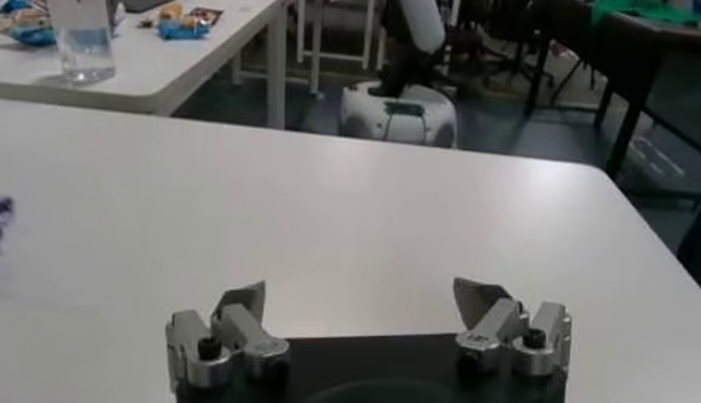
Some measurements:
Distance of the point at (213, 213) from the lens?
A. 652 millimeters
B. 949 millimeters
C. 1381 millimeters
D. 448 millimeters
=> D
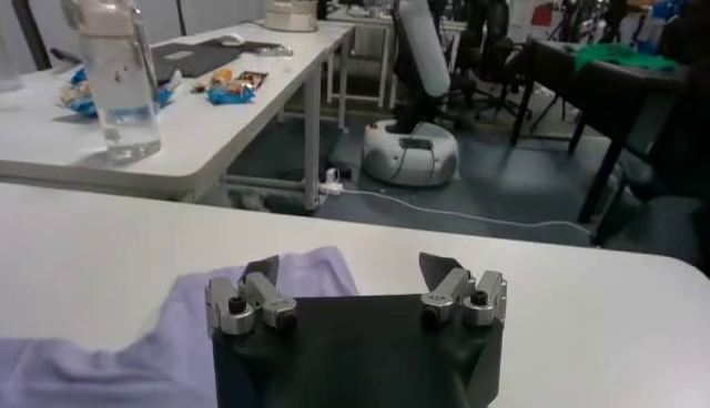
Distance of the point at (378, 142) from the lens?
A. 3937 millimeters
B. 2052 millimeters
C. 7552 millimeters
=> B
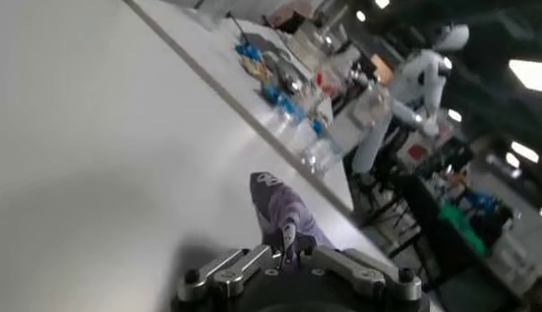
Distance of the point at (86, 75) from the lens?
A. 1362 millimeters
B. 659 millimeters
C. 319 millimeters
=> C
